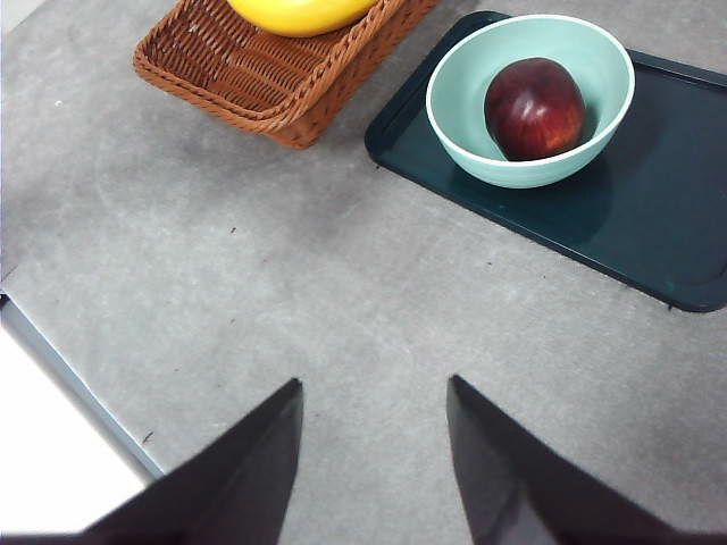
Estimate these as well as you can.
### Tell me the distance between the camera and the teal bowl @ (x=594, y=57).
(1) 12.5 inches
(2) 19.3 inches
1

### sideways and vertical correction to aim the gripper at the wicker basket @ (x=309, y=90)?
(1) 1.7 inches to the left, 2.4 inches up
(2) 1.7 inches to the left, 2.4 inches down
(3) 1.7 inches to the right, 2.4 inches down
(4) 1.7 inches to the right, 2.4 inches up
1

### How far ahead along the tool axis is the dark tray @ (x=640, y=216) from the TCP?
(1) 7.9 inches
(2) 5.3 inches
1

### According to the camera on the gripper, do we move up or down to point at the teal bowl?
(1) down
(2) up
2

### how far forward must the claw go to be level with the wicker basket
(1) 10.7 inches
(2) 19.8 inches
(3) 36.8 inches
1

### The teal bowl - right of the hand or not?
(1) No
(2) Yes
2

